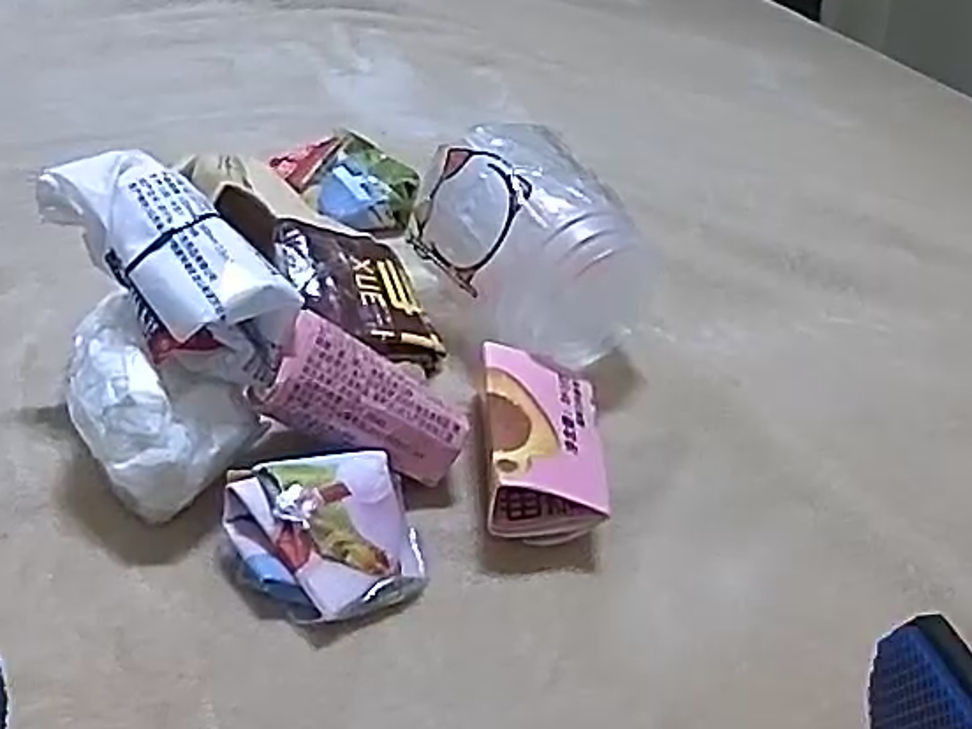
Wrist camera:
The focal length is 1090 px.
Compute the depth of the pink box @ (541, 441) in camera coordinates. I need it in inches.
Approximately 13.2 in.
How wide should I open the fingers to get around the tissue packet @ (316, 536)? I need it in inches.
Approximately 2.0 in.
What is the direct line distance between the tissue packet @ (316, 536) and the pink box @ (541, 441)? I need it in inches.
Approximately 3.1 in.
